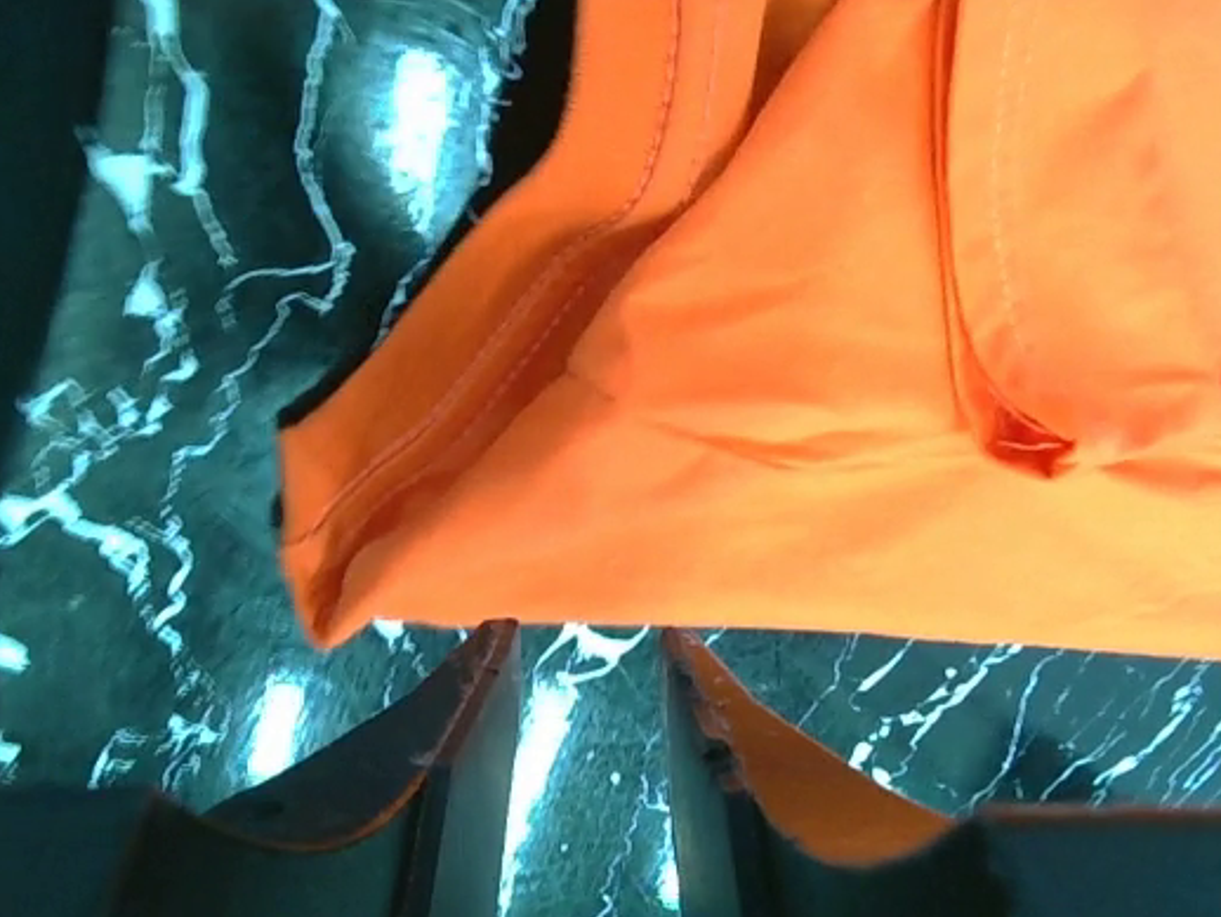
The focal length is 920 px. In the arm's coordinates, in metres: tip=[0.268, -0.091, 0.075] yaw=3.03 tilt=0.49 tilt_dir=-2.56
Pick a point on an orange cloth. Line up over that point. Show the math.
Orange cloth: at (908, 302)
Going straight down, the gripper lands at: (517, 527)
Gap right in the image: about 0.093 m
Gap up in the image: about 0.032 m
Image right, in the arm's axes = (cos(yaw), sin(yaw)) = (cos(3.03), sin(3.03)) = (-0.994, 0.111)
Image up, in the arm's axes = (-sin(yaw), cos(yaw)) = (-0.111, -0.994)
Move = gap right * image right + gap up * image up = 0.093 * (-0.994, 0.111) + 0.032 * (-0.111, -0.994) = (-0.096, -0.021) m
Target = tip + move = (0.268, -0.091) + (-0.096, -0.021) = (0.172, -0.112) m
Distance to move = sqrt((-0.096)^2 + (-0.021)^2) = 0.098 m
Already lined up (within 0.02 m)? 0.098 >= 0.02, so no
